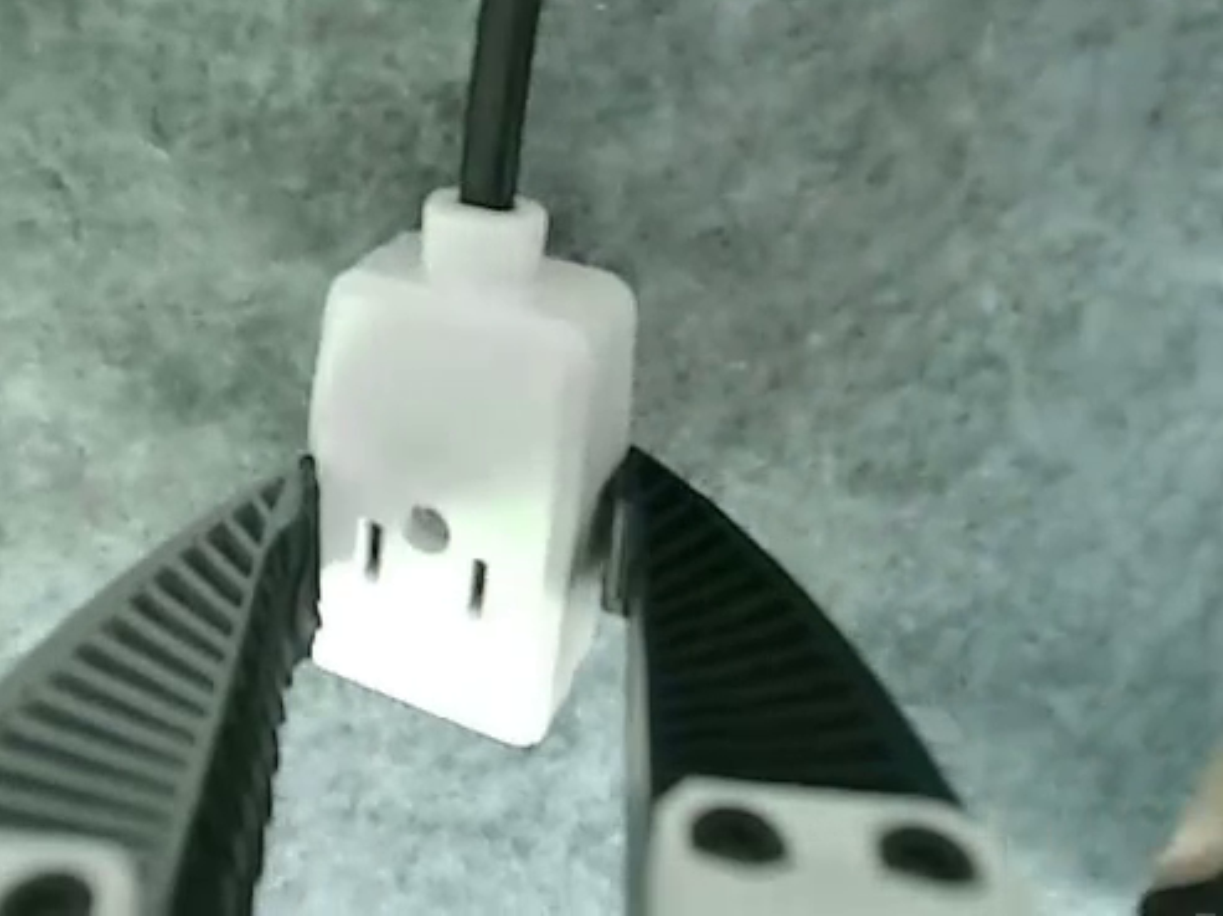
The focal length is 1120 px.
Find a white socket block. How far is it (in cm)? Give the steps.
Position in the image: (465, 472)
Opposite edges: (309, 440), (600, 485)
Span in the image = sqrt((600 - 309)**2 + (485 - 440)**2) = 294 px
Physical span ~ 3.0 cm
Depth = focal length * physical span / span in the image = 1120 * 3.0 / 294 = 11.4 cm
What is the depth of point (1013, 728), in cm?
16.4
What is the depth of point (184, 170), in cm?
11.3
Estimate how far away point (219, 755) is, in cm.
8.5
